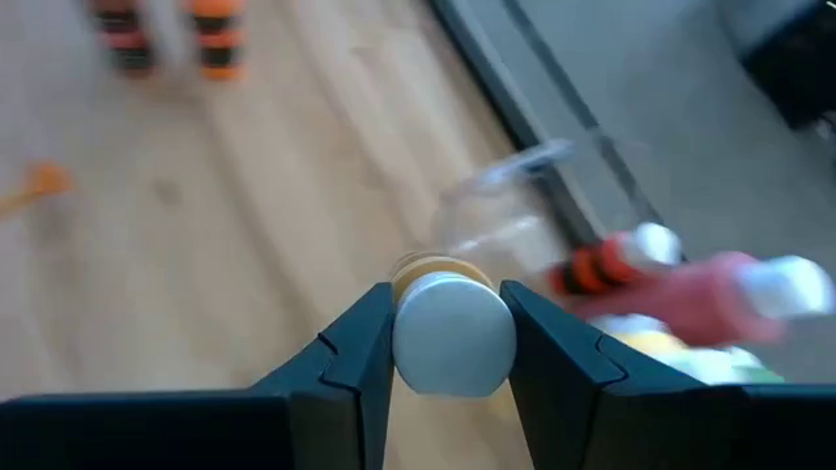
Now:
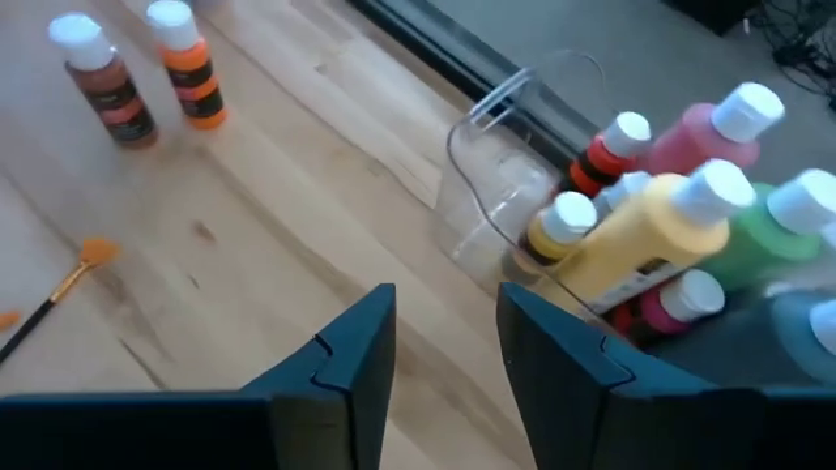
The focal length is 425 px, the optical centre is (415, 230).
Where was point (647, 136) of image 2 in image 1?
[666, 259]
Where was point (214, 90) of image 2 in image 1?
[236, 44]
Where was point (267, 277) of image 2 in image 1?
[218, 264]
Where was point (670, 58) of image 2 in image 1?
[735, 137]
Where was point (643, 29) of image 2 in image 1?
[718, 98]
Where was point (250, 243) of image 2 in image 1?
[214, 221]
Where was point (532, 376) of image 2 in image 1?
on the gripper
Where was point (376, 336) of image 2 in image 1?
on the gripper
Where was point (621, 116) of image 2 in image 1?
[645, 227]
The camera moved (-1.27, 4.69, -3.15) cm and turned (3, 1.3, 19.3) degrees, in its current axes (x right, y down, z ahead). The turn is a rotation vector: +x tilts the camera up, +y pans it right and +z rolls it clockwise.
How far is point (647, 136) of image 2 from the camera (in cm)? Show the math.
Same point in image 1: (666, 259)
Lens distortion: small
With the camera's turn undone = (666, 259) rotated by (-3, -1.3, -19.3) degrees = (652, 198)
Parallax in y = 198 - 136 = 62 px
Pixels from centre = 198 - 230 = -32 px
Depth = (focal length * move down - pixels from centre * move ahead) / parallax = (425 * 4.69 - (-32) * (-3.15)) / 62 = (1993.25 - 100.8) / 62 = 1892.45 / 62 = 30.5 cm
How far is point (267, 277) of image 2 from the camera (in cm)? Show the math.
Same point in image 1: (218, 264)
Lens distortion: small
With the camera's turn undone = (218, 264) rotated by (-3, -1.3, -19.3) degrees = (231, 353)
Parallax in y = 353 - 277 = 76 px
Pixels from centre = 353 - 230 = 123 px
Depth = (focal length * move down - pixels from centre * move ahead) / parallax = (425 * 4.69 - 123 * (-3.15)) / 76 = (1993.25 - (-387.45)) / 76 = 2380.7 / 76 = 31.3 cm
